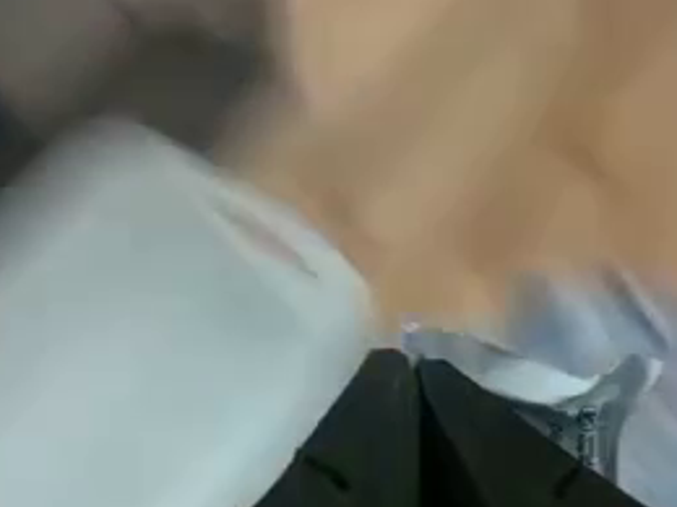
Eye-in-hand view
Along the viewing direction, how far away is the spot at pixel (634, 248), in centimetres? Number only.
37.7
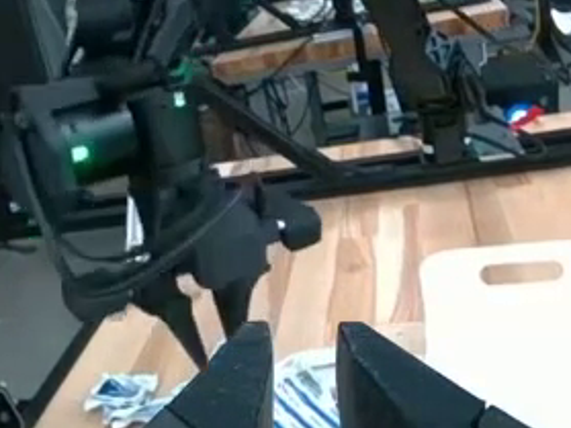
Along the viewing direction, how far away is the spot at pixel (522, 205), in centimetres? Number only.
70.6
